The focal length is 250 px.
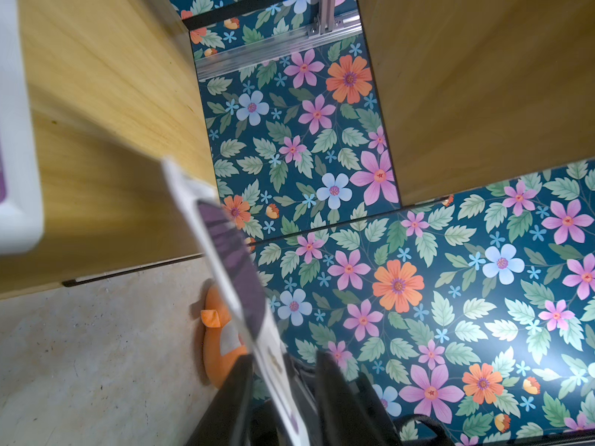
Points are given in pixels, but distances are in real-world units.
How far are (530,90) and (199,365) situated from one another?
1.803 feet

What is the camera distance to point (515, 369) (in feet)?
2.08

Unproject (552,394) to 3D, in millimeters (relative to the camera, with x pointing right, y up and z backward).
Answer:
(623, -391, -632)

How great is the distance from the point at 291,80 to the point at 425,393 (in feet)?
2.71

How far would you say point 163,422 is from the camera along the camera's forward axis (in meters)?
0.35

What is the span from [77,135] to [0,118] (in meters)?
0.03

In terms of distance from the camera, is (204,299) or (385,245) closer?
(204,299)

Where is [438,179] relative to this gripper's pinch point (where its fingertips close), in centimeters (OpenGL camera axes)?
(9.1, 7.7, -6.5)

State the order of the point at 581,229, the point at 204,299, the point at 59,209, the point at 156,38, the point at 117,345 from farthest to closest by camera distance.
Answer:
the point at 581,229 > the point at 204,299 > the point at 117,345 > the point at 156,38 > the point at 59,209

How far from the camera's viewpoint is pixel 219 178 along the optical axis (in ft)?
2.18

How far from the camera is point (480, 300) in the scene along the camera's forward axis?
63.8 centimetres

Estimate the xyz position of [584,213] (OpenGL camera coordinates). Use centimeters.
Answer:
(69.0, 2.1, -62.9)

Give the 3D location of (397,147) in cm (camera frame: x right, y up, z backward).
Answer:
(8.2, 5.8, -21.0)

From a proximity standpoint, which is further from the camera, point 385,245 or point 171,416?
point 385,245

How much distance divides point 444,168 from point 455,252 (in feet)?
1.92

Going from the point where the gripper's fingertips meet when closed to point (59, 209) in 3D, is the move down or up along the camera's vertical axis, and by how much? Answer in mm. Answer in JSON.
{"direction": "up", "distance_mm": 55}

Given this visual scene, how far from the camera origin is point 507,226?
634mm

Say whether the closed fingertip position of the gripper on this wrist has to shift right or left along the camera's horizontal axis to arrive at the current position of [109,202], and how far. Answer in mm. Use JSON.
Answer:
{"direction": "left", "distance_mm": 72}

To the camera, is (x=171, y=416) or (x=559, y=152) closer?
(x=559, y=152)

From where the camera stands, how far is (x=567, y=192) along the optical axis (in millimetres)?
630

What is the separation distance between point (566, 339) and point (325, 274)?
597 millimetres

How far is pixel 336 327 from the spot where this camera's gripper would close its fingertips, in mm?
604

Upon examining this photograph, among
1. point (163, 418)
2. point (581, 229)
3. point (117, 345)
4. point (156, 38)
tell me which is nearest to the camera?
point (156, 38)

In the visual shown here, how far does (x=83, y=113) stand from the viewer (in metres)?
0.09

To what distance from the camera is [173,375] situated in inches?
15.29

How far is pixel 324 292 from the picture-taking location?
65.5cm

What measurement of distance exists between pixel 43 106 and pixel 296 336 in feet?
2.18
